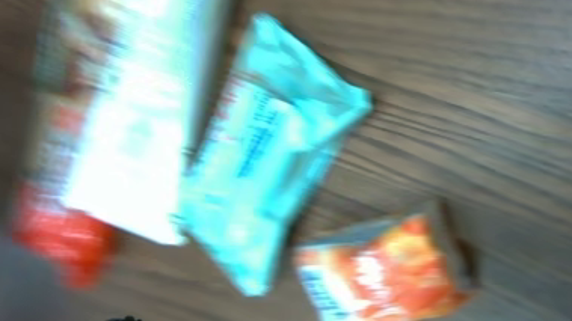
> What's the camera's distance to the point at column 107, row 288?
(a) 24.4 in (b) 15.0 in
b
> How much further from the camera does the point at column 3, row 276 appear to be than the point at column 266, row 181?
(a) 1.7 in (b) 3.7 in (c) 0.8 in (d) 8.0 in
d
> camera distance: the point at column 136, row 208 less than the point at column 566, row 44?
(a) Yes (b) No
b
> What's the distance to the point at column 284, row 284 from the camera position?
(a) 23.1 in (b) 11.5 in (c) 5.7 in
b
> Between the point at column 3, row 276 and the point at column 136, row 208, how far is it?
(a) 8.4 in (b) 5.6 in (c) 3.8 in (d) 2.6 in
a
